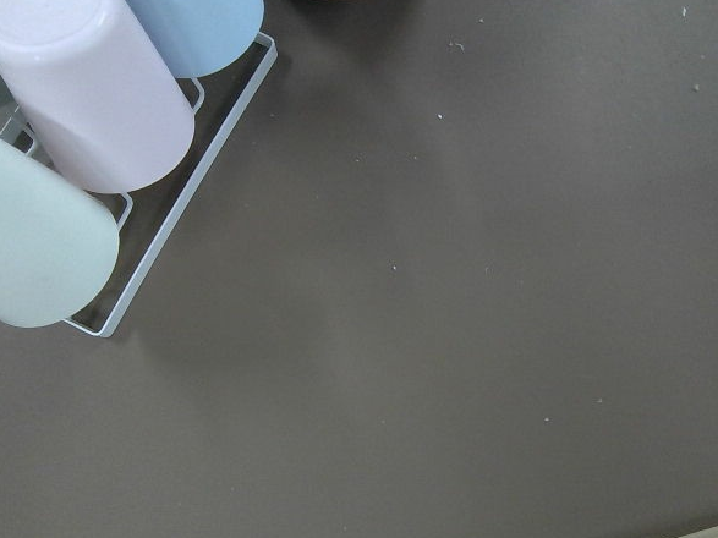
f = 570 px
Question: Using depth, how far is the spot at (x=110, y=262) from the spot at (x=29, y=331)? Tell me briefly.
Answer: Estimated: 129 mm.

Question: Now determine: the spot at (x=542, y=146) or the spot at (x=27, y=291), which is farther from the camera? Tell me briefly.
Answer: The spot at (x=542, y=146).

Question: How far back from the lens is the spot at (x=434, y=500)? Tell me briefly.
Answer: It's 343 mm away.

Question: Tell me which of the spot at (x=228, y=285) and the spot at (x=110, y=262) sits nearer to the lens. Tell me briefly.
Answer: The spot at (x=110, y=262) is the nearer one.

Question: Estimate how far from the lens the spot at (x=29, y=331) is. Tell me briefly.
Answer: It's about 366 mm away.

Question: In this picture, how far from the camera is the spot at (x=355, y=196)? Tell me briefly.
Answer: Maybe 383 mm.

Question: Quick check: how far is the spot at (x=228, y=285) from the spot at (x=542, y=146)? Tell me briefly.
Answer: Looks like 231 mm.

